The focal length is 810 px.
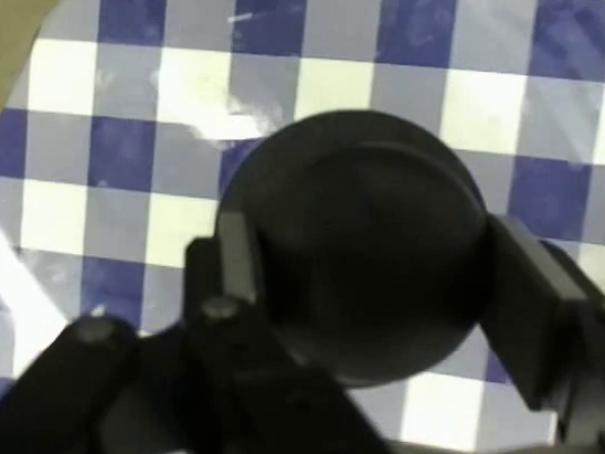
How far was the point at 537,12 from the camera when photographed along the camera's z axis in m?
0.442

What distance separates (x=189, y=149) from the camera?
47.3 cm

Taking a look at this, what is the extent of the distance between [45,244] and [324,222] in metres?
0.379

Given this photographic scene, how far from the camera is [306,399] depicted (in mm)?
100

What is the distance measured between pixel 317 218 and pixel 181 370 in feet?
0.154

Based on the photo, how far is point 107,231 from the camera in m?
0.490

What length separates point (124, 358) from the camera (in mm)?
111

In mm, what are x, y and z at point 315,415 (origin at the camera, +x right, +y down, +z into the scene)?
(1, 22, 97)

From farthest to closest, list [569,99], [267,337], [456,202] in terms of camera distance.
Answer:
[569,99], [456,202], [267,337]

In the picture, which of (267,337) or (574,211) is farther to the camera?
(574,211)

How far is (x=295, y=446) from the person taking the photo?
0.093m

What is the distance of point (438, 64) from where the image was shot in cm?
45.1

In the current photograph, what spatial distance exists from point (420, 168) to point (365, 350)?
36 mm

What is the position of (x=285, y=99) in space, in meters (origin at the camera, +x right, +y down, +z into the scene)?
(-0.010, -0.073, 0.462)

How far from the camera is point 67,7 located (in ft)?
1.524

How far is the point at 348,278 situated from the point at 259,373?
0.171 feet

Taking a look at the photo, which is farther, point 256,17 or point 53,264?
point 53,264

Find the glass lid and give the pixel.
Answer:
(325, 42)
